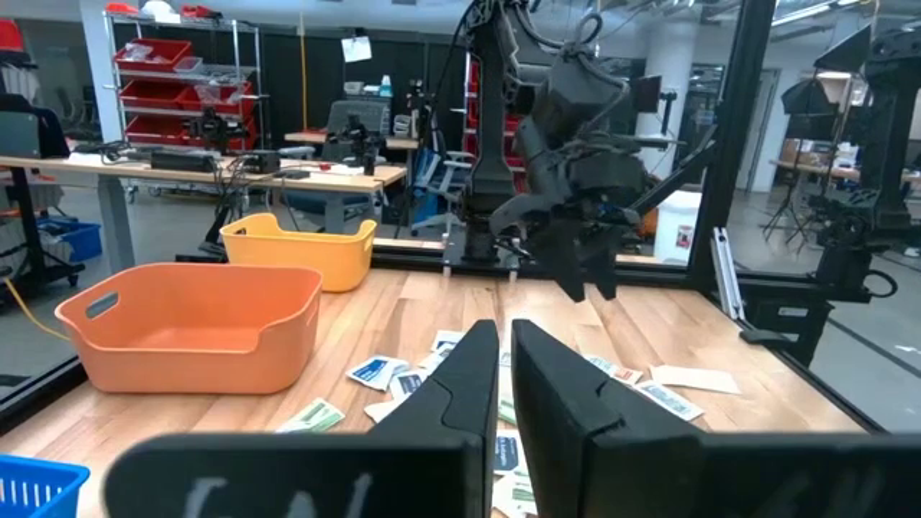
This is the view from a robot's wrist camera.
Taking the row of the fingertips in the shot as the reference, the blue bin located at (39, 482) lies below it.
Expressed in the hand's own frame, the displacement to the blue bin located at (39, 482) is 24.4 centimetres left, 14.5 centimetres down and 10.0 centimetres forward.
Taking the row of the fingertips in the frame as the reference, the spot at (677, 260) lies above it.
